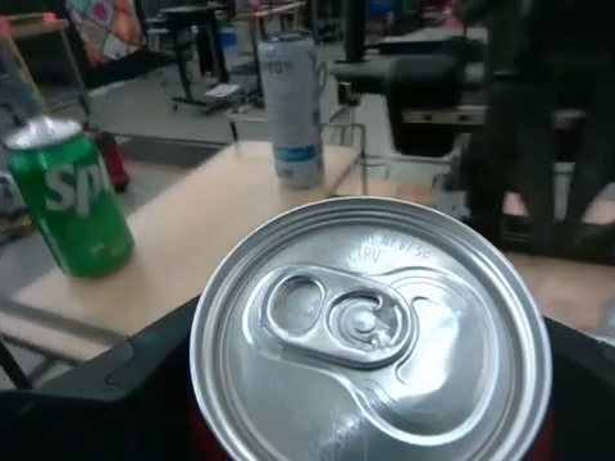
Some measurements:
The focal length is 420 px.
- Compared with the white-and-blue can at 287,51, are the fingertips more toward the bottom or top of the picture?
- Bottom
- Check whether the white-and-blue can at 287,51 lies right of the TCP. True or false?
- False
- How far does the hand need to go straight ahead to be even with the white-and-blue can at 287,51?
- 330 millimetres
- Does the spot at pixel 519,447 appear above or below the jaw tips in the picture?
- Below
